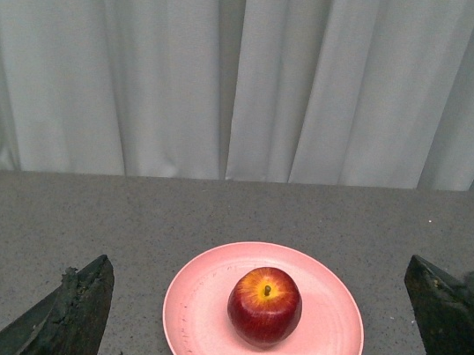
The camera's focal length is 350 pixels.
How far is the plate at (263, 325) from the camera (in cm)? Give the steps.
Real span ≈ 22.2 cm
Endpoints: (164, 325), (362, 325)
Span in pixels = 362 - 164 = 198 px
Depth = focal length × real span / span in pixels = 350 × 22.2 / 198 = 39.2 cm
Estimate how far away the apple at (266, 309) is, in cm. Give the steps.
Real span ≈ 7.5 cm
Endpoints: (246, 274), (283, 339)
Span in pixels = √((283 - 246)² + (339 - 274)²) = 75 px
Depth = focal length × real span / span in pixels = 350 × 7.5 / 75 = 35.0 cm
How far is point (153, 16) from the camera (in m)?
0.55
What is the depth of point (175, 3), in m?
0.53
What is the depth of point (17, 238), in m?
0.53
